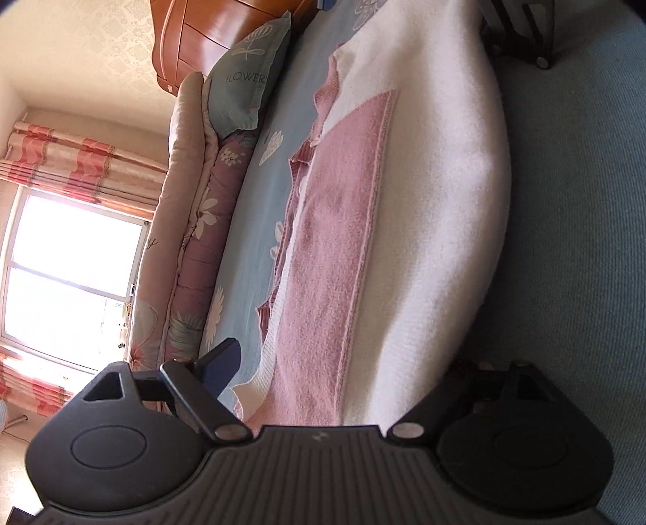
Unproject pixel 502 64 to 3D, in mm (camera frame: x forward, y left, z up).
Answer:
(122, -109, 124)

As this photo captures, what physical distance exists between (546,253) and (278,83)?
2.810 ft

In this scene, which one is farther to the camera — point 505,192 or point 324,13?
point 324,13

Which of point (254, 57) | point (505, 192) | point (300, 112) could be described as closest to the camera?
point (505, 192)

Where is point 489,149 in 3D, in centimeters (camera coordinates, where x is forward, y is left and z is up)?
(11.0, -7.5, 5.4)

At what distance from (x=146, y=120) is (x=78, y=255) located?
1.22 m

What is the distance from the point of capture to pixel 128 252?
82.55 inches

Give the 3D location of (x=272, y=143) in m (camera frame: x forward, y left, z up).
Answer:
(0.566, 0.095, 0.259)

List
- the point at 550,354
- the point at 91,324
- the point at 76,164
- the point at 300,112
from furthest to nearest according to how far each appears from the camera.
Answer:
the point at 91,324 → the point at 76,164 → the point at 300,112 → the point at 550,354

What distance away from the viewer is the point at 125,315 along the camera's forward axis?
2061mm

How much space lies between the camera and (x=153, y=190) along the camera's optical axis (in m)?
2.00

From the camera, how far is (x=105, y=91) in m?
1.41

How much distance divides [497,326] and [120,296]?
8.476ft

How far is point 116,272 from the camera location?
2.06 metres

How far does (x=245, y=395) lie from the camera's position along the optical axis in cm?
27.7

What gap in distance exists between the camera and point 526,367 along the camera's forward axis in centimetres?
8.2

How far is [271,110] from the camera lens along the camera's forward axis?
0.69m

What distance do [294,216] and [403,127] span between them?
7.61 inches

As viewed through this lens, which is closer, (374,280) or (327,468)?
(327,468)

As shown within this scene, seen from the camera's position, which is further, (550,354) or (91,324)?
(91,324)

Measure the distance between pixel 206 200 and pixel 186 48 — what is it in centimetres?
82.2

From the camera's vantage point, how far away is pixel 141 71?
4.023ft

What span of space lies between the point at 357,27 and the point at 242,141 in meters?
0.51
